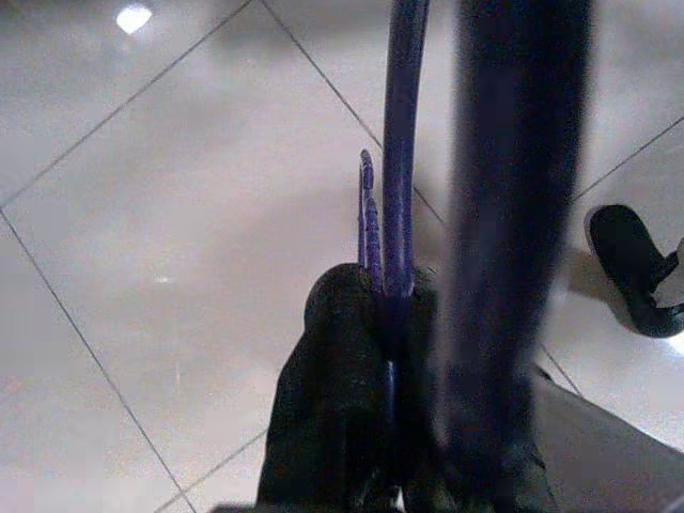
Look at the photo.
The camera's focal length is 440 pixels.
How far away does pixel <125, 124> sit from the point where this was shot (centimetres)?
Around 71.5 centimetres.
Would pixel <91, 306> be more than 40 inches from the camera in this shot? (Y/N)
N
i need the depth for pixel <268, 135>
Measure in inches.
Depth: 26.6 inches.
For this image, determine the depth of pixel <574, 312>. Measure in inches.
Depth: 23.8 inches.
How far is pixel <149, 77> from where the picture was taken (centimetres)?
Pixel <149, 77> sits about 71.1 centimetres away.
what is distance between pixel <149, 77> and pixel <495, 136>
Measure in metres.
Estimated: 0.753 metres.
